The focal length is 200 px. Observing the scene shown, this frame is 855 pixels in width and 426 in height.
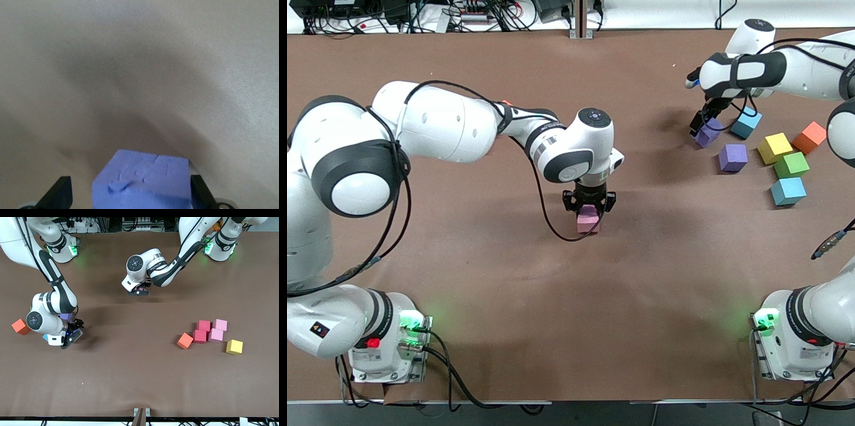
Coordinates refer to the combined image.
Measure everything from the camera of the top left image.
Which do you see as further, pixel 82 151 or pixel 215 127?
pixel 82 151

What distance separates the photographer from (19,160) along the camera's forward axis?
204 mm

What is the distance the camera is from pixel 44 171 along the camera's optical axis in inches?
7.85

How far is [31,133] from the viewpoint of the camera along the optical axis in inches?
7.72

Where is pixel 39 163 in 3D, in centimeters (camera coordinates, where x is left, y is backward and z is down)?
(9.8, -19.9, 5.7)

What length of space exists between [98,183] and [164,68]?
0.097 meters

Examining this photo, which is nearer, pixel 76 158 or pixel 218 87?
pixel 218 87

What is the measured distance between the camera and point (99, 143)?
182 millimetres

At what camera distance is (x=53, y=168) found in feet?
0.645

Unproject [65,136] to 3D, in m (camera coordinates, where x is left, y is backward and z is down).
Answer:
(0.068, -0.189, 0.030)

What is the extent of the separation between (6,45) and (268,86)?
8.85 inches

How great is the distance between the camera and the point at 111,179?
0.406 ft

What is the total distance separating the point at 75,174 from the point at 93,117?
0.195ft

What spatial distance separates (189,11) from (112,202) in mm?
141

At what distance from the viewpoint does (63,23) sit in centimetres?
17.2

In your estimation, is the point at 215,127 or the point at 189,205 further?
the point at 215,127

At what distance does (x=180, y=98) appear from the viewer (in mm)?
161

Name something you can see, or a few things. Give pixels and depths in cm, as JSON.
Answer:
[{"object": "purple block", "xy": [144, 193], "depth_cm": 11.2}]
